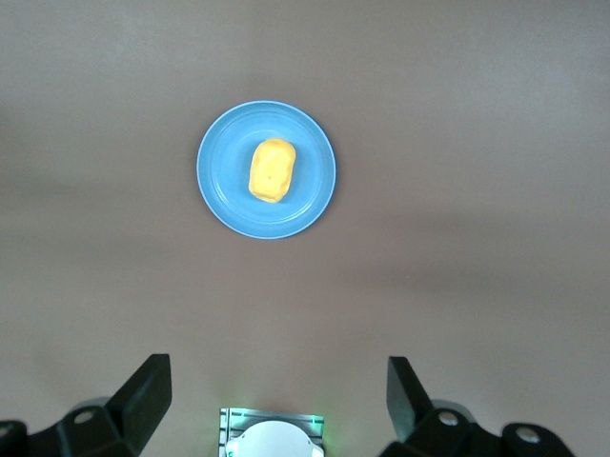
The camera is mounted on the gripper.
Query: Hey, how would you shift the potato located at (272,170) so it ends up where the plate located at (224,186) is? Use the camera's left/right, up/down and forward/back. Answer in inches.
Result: 3.0 in to the left, 0.6 in down and 2.0 in forward
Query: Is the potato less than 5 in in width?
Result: yes
